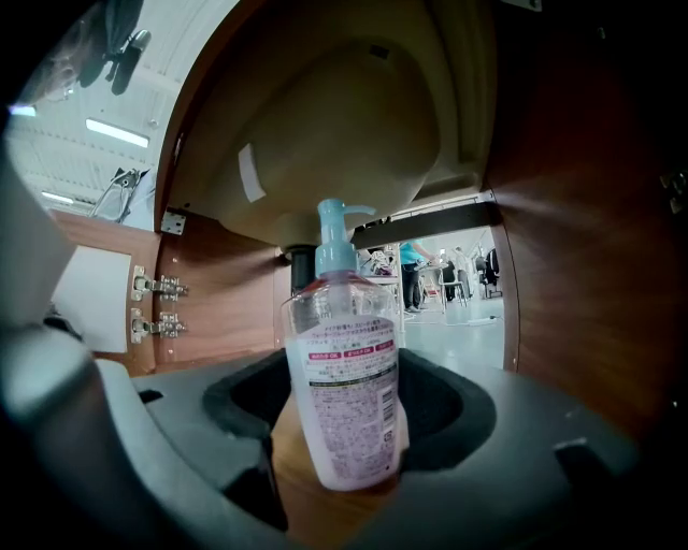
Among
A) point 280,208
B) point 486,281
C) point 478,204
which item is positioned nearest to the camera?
point 280,208

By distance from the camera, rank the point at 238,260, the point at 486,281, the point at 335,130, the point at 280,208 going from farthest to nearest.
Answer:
the point at 486,281, the point at 238,260, the point at 280,208, the point at 335,130

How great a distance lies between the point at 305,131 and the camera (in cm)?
10.9

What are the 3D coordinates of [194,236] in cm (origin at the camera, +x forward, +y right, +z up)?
(28.3, -33.3, 7.9)

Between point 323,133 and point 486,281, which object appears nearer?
point 323,133

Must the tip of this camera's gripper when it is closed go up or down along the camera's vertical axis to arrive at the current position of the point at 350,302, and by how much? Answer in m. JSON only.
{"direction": "up", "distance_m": 0.039}

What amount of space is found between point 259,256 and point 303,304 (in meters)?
0.423

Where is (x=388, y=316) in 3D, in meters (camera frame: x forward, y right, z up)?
(0.083, 0.025, -0.024)

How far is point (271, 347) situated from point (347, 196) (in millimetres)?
446

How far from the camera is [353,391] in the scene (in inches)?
2.71

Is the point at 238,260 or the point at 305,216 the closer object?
the point at 305,216

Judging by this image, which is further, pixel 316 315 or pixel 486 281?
pixel 486 281

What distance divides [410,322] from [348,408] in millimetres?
1577

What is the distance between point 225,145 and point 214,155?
0.096ft

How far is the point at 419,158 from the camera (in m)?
0.148

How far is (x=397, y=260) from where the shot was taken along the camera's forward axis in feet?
3.668

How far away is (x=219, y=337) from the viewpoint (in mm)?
306

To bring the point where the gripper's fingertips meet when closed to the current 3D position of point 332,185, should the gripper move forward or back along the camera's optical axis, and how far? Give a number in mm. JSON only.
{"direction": "forward", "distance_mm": 45}

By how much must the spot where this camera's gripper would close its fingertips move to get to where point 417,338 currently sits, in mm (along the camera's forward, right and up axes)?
(793, 469, -358)

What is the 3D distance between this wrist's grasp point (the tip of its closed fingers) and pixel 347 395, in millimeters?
40

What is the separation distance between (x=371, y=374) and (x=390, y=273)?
1.140 meters

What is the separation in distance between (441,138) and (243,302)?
0.509 m

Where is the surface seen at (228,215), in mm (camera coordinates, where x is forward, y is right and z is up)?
(210, -174, 87)

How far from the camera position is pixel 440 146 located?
16.6cm

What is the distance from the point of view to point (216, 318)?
1.013ft

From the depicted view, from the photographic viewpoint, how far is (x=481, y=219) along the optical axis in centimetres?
24.1

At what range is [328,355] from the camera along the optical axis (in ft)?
0.228
